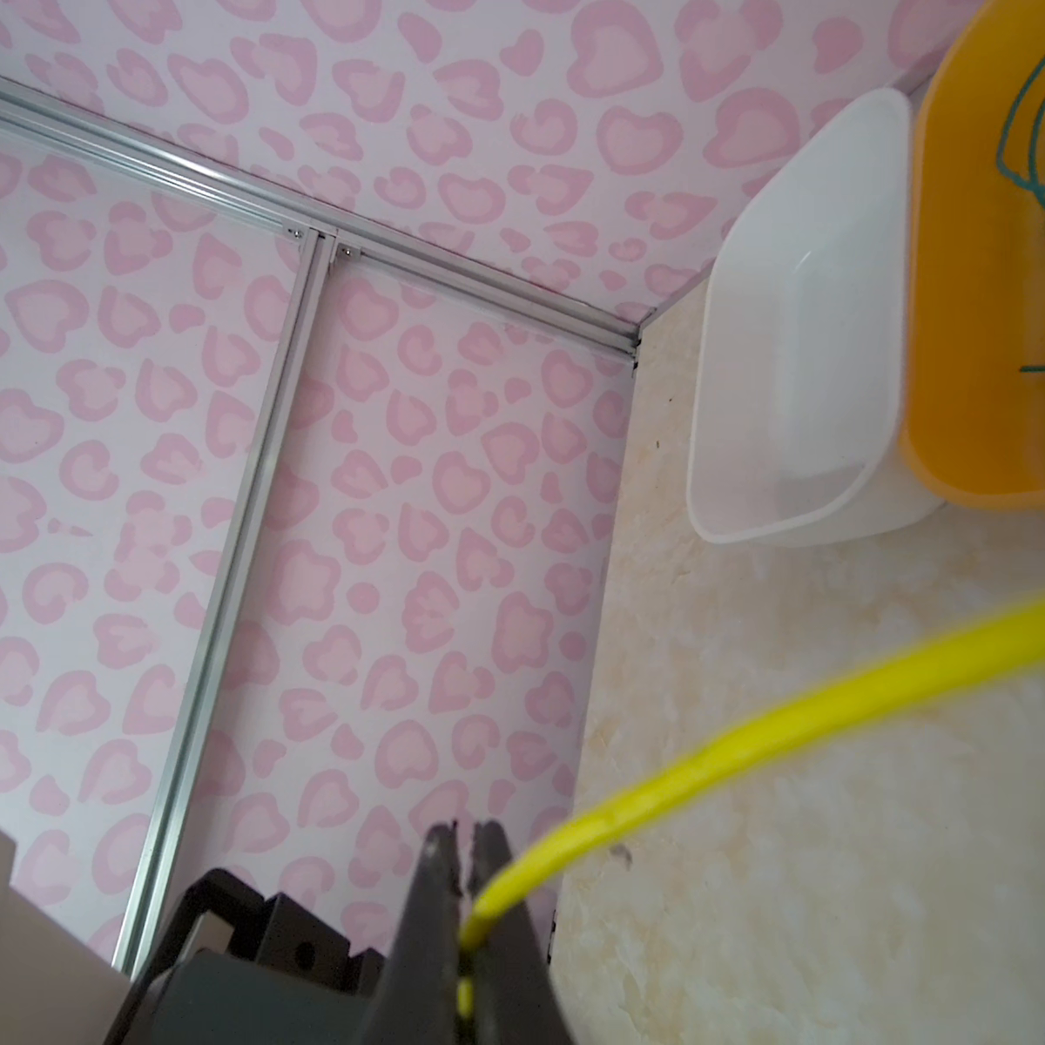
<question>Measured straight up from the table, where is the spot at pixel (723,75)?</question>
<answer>Roughly 0.10 metres.</answer>
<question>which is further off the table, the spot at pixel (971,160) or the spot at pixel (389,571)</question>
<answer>The spot at pixel (389,571).</answer>
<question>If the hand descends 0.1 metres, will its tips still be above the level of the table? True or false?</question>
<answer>True.</answer>
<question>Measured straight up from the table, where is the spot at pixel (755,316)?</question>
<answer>Roughly 0.03 metres.</answer>
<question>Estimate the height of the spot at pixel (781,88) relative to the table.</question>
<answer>Roughly 0.06 metres.</answer>
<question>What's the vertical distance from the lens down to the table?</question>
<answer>Roughly 0.31 metres.</answer>
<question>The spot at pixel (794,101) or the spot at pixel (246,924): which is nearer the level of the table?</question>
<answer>The spot at pixel (794,101).</answer>
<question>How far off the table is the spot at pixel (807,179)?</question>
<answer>Roughly 0.05 metres.</answer>
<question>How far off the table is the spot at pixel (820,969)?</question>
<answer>Roughly 0.00 metres.</answer>
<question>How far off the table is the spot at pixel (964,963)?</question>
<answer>Roughly 0.00 metres.</answer>
